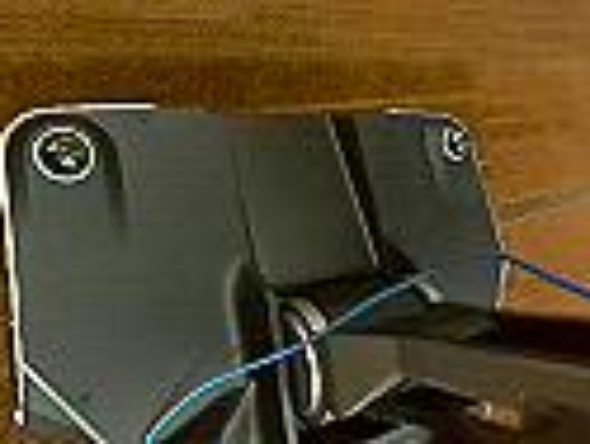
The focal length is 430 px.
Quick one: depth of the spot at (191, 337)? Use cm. 44.2
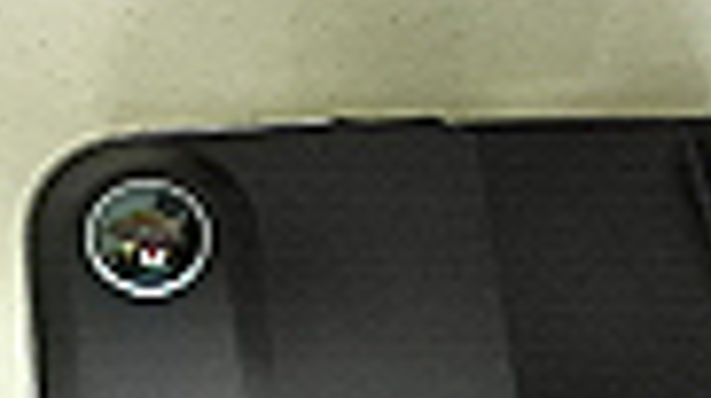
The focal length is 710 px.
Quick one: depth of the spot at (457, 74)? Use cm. 71.3
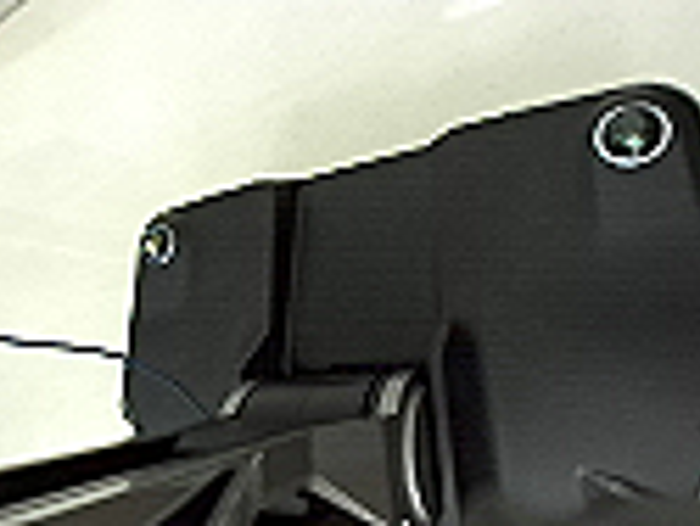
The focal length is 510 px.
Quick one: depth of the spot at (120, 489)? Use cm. 20.2
